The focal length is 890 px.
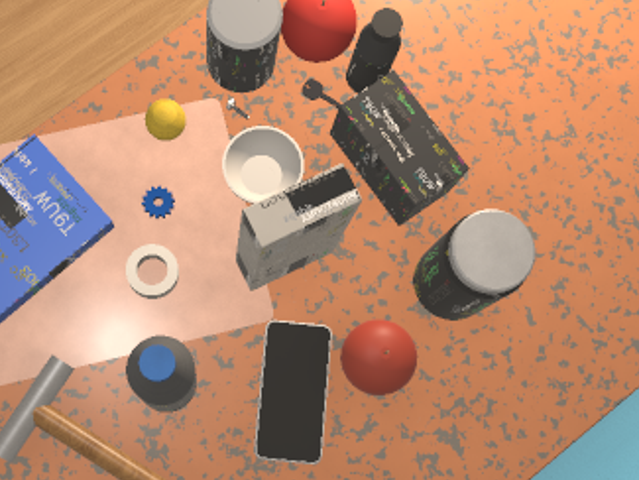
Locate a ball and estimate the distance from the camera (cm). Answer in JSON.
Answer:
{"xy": [166, 119], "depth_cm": 91.6}

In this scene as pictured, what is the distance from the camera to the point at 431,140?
0.907 meters

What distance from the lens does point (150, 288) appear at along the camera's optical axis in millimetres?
893

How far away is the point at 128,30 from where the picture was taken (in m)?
1.853

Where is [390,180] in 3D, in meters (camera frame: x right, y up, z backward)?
(0.069, 0.058, -0.905)

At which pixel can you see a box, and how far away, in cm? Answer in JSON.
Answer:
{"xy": [396, 148], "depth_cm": 90.1}

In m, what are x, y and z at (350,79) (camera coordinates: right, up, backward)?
(0.032, 0.170, -0.980)

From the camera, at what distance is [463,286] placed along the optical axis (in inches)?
32.29

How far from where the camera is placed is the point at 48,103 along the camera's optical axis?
5.885 ft

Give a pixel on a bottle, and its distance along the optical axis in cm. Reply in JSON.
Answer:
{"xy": [162, 372], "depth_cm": 72.0}

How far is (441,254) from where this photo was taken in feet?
2.736

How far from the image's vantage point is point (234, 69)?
0.920 m

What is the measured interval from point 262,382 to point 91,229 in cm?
23.4

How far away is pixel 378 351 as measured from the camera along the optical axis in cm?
85.5
